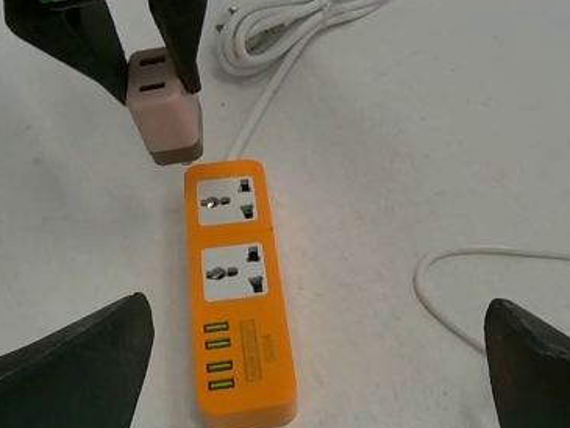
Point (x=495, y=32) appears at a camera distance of 51.4cm.
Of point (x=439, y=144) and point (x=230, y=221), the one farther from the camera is point (x=439, y=144).
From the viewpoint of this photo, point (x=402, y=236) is 38.7cm away.
